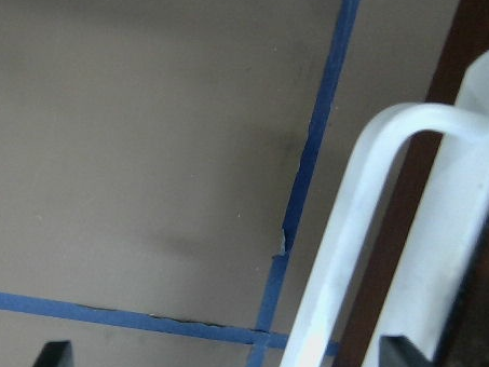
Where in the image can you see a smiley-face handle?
No smiley-face handle in view, so I can't say.

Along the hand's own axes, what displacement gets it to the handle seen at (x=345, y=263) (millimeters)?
34 mm right, 32 mm up and 13 mm back.

